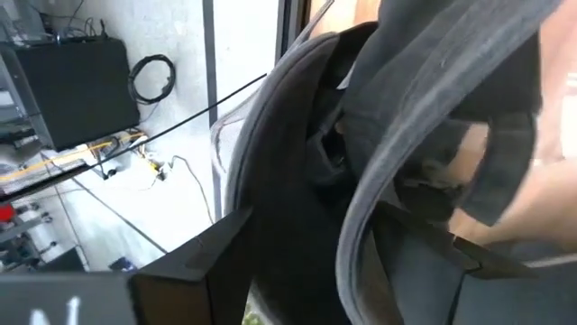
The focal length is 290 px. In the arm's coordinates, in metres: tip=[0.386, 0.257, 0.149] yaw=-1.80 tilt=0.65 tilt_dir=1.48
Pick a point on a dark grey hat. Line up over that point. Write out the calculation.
Dark grey hat: at (361, 226)
Spot straight below the gripper: (352, 185)
Error right in the picture ≈ 0.023 m
Error up in the picture ≈ 0.013 m (as if seen from straight overhead; perspective puts the point's pixel below the landing spot)
Picture right, in the arm's axes = (cos(yaw), sin(yaw)) = (cos(-1.80), sin(-1.80)) = (-0.227, -0.974)
Picture up, in the arm's axes = (-sin(yaw), cos(yaw)) = (0.974, -0.227)
Move = error right × picture right + error up × picture up = 0.023 × (-0.227, -0.974) + 0.013 × (0.974, -0.227) = (0.007, -0.025) m
Target = tip + move = (0.386, 0.257) + (0.007, -0.025) = (0.393, 0.232) m
Length of the move = √(0.007² + (-0.025)²) = 0.026 m
Lined up already (within 0.02 m)? 0.026 ≥ 0.02, so no
